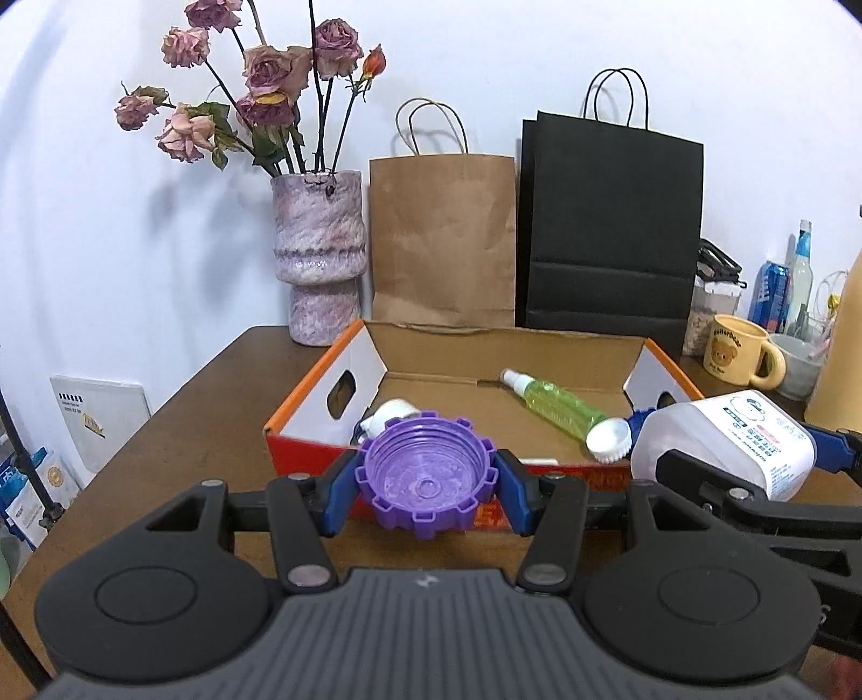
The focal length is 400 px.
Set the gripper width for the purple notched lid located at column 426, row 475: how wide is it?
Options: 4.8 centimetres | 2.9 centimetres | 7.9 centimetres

4.8 centimetres

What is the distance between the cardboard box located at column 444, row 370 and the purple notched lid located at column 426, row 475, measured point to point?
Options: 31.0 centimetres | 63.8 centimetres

31.0 centimetres

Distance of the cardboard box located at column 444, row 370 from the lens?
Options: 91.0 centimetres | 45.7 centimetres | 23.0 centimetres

45.7 centimetres

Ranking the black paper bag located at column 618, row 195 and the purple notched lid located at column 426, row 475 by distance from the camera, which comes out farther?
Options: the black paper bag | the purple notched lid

the black paper bag

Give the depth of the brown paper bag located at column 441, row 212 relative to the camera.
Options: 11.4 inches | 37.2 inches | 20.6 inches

20.6 inches

